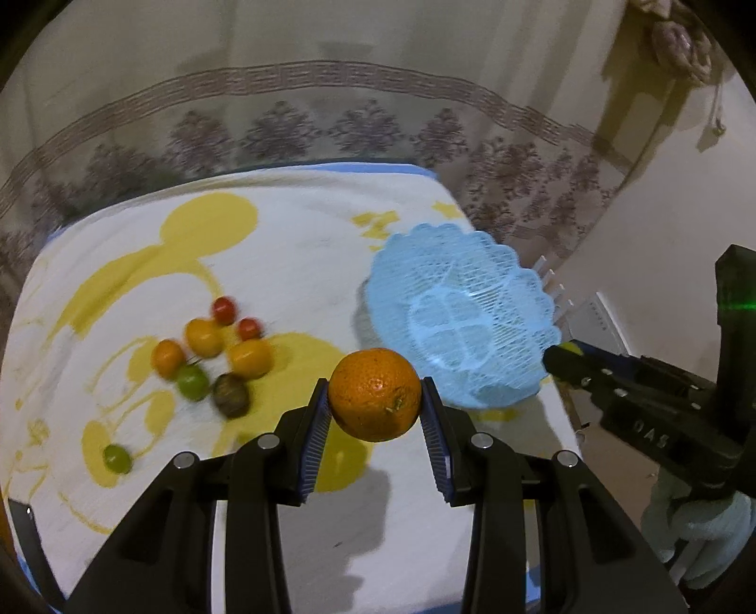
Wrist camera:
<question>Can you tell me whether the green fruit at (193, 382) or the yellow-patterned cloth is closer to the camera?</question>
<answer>The green fruit.</answer>
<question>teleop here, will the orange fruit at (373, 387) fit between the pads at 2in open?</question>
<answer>Yes.</answer>
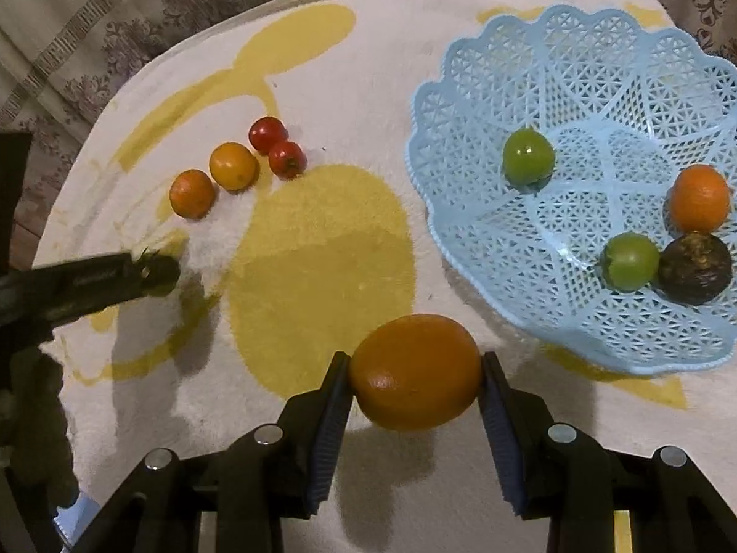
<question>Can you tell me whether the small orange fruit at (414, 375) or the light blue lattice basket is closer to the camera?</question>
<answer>The small orange fruit.</answer>
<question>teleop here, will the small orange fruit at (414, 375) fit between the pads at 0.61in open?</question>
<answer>No.</answer>
